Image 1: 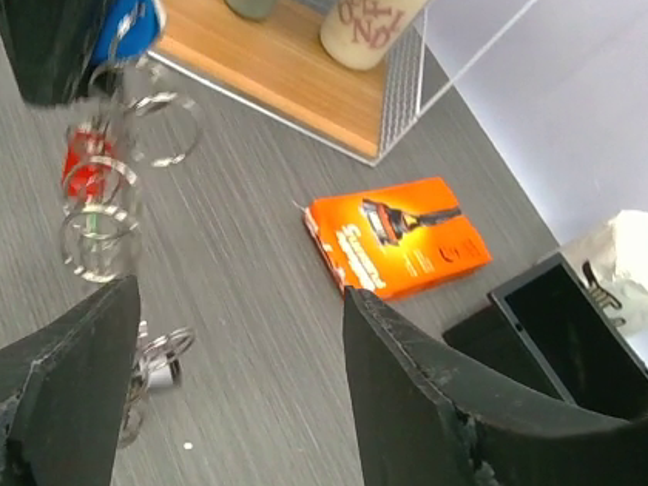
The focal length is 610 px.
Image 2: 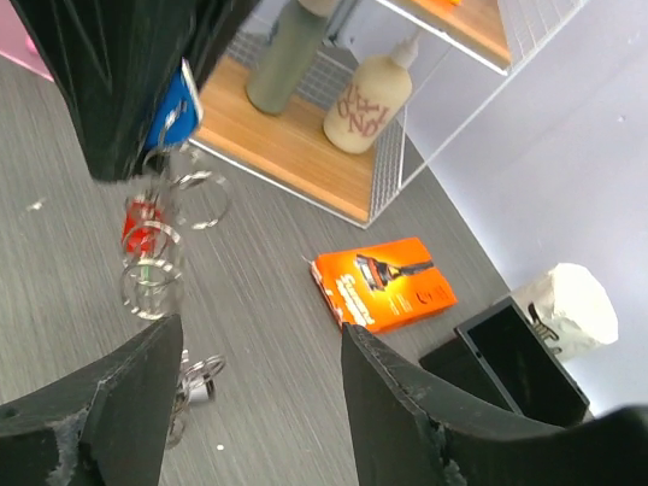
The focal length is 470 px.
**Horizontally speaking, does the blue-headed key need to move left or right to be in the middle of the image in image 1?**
right

